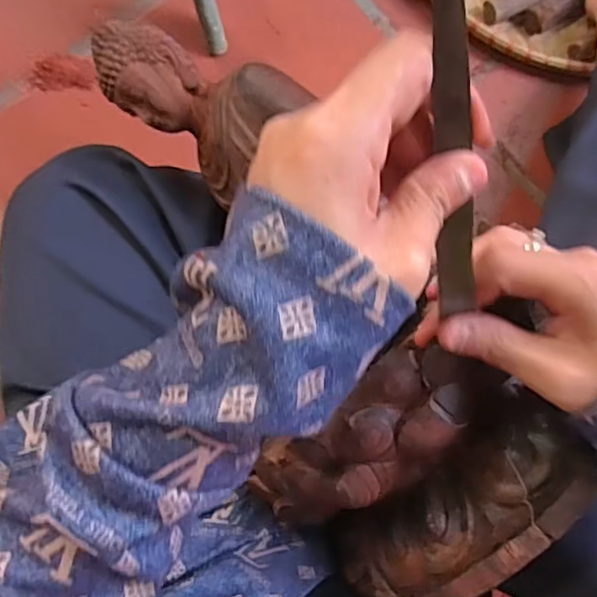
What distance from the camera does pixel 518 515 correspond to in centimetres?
29.1

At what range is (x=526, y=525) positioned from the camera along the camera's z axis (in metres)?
0.287

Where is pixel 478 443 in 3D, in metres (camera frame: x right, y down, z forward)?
(0.098, 0.079, 0.321)

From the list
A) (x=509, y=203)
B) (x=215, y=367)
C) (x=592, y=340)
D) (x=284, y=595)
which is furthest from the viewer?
(x=509, y=203)

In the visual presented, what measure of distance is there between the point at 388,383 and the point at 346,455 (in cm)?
4.5

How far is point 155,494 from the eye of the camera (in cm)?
19.5

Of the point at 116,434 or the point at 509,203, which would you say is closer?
the point at 116,434

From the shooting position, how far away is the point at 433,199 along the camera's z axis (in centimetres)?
20.4

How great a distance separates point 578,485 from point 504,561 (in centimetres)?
5.3

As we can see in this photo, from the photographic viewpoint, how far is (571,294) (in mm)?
246

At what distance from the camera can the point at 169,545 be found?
224 millimetres

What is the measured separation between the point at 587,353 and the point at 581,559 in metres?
0.175

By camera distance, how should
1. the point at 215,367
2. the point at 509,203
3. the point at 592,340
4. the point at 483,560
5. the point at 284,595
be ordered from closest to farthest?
the point at 215,367
the point at 592,340
the point at 483,560
the point at 284,595
the point at 509,203

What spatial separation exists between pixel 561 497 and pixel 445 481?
62mm

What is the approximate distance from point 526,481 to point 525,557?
37 millimetres

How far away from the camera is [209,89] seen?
15.66 inches

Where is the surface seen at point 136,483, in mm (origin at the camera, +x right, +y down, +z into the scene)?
(-51, 59, 194)

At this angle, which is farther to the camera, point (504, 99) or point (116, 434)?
point (504, 99)

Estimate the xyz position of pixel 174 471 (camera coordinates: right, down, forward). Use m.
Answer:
(-0.040, 0.056, 0.197)

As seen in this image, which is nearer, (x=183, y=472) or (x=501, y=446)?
(x=183, y=472)

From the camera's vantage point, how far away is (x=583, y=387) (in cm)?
25.0

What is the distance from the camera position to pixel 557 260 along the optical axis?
9.72 inches

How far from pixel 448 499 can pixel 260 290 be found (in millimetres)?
200
